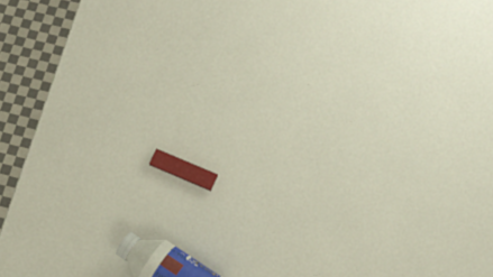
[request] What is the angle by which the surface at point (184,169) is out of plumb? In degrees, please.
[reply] 89°
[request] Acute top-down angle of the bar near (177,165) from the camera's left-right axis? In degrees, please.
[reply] 23°
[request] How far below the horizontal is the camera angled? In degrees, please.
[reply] 70°
